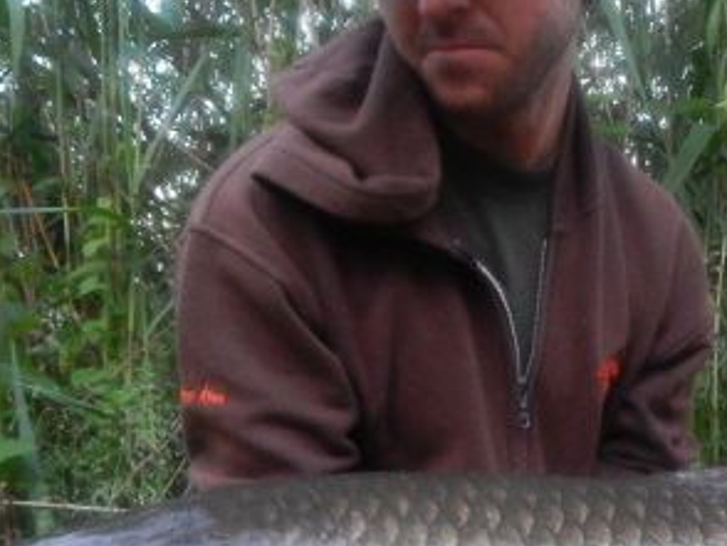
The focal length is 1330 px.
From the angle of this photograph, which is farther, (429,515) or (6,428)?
(6,428)

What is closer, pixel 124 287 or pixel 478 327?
pixel 478 327

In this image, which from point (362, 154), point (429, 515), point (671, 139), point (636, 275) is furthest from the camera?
point (671, 139)

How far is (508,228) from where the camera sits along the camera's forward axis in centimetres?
167

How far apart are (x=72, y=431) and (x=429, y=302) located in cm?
76

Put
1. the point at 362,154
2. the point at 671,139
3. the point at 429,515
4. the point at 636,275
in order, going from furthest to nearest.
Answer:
the point at 671,139 → the point at 636,275 → the point at 362,154 → the point at 429,515

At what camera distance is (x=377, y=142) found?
4.85 ft

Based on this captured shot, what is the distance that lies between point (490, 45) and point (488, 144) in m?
0.21

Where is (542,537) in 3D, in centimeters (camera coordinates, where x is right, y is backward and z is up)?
(15, -107, -22)

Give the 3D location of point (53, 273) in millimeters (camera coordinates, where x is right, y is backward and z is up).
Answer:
(-505, -2285, -4)

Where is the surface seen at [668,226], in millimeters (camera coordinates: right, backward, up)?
(417, -1803, 66)

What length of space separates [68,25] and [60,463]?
64 centimetres

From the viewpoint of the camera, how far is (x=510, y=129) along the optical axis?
1639mm

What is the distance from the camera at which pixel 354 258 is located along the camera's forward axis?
1.51m

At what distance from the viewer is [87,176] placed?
2157 millimetres

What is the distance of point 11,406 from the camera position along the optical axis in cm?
196

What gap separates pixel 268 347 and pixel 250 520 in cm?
41

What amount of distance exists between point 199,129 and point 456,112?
0.76 m

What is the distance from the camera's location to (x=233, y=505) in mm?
1048

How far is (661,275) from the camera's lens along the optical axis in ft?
5.77

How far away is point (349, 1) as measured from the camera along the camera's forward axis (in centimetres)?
217

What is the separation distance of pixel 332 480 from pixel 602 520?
229 mm

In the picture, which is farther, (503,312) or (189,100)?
(189,100)
